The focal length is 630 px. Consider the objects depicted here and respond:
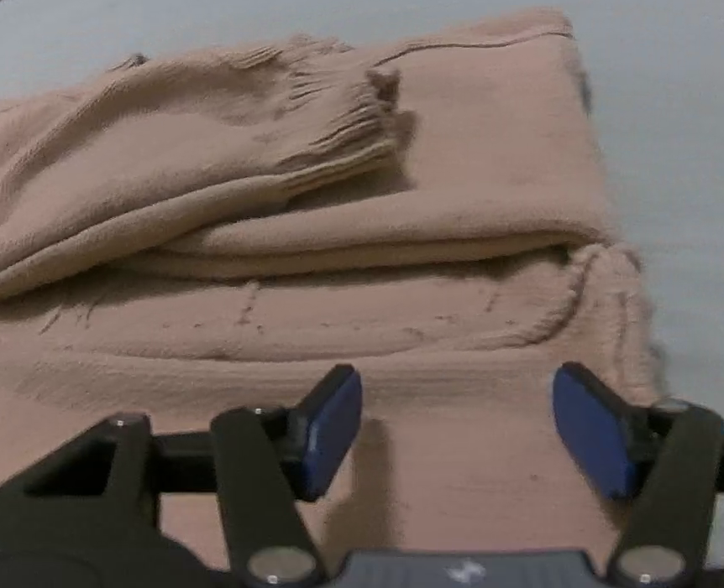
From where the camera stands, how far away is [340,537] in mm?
142

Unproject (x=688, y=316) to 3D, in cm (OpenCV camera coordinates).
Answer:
(11.2, 1.0, 19.4)

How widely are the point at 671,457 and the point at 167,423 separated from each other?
0.144m

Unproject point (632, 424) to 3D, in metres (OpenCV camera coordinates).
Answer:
(0.042, 0.022, 0.091)

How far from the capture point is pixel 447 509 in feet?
0.460

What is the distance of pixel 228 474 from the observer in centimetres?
8.1

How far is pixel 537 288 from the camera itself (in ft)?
0.656

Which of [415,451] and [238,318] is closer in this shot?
[415,451]

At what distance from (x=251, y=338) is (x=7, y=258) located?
0.135 meters

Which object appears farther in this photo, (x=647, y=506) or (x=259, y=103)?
(x=259, y=103)

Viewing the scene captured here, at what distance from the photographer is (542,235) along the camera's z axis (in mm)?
207

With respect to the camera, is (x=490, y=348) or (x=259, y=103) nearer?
(x=490, y=348)

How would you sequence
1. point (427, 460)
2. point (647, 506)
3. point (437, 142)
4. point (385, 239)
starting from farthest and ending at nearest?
point (437, 142)
point (385, 239)
point (427, 460)
point (647, 506)

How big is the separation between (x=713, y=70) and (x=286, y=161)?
253 mm

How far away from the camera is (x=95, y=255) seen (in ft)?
0.803

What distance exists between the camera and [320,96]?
10.86 inches

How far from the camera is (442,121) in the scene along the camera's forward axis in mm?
276

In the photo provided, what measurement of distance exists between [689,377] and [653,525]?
0.449ft

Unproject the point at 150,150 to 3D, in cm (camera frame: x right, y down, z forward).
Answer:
(-10.9, -7.0, 29.9)

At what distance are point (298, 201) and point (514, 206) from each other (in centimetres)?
8.9

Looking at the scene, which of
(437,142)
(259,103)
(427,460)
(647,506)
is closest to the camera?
(647,506)

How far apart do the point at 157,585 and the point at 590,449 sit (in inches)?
3.10

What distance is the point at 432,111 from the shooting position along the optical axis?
11.12 inches
